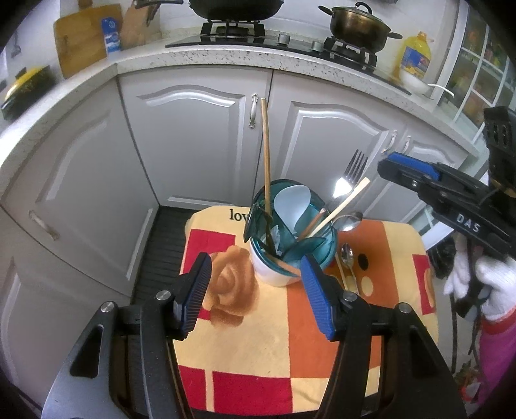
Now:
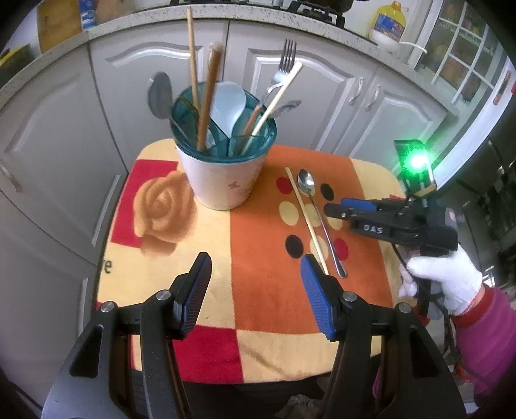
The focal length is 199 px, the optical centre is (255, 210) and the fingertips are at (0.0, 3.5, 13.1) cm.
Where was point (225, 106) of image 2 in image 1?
[291, 204]
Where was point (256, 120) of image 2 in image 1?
[320, 222]
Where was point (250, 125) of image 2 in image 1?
[315, 227]
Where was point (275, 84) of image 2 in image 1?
[341, 191]
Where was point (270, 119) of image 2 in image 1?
[333, 225]
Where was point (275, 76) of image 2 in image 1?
[340, 181]
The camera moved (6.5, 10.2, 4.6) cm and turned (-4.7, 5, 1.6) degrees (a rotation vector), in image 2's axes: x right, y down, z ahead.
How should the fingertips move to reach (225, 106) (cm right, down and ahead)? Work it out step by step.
Same point in image 1: (291, 204)
Lens distortion: too large to triangulate
Estimated depth ~ 22.8 cm
Right of the camera ~ -3.8 cm
Down from the camera ~ -13.3 cm
From the fingertips = (right, down, depth) - fingertips = (-3.8, -13.3, 22.8) - (0.0, 3.5, 13.1) = (-3.8, -16.8, 9.7) cm
Between the fingers? no
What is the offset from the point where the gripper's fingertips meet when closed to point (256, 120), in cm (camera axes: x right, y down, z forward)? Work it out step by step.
Same point in image 1: (320, 222)
Lens distortion: too large to triangulate
Estimated depth ~ 23.4 cm
Right of the camera ~ 0.2 cm
Down from the camera ~ -11.5 cm
From the fingertips = (right, down, depth) - fingertips = (0.2, -11.5, 23.4) - (0.0, 3.5, 13.1) = (0.2, -15.0, 10.3) cm
Between the fingers? no
